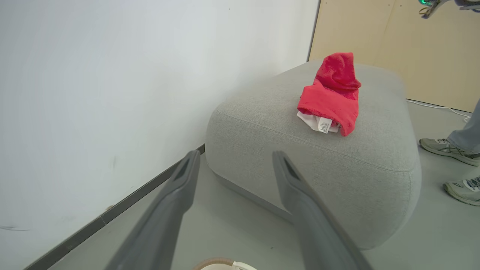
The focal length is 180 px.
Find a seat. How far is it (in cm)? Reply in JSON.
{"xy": [337, 169], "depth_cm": 36.9}
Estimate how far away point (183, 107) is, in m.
0.688
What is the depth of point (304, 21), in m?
1.425
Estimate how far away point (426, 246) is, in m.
0.512
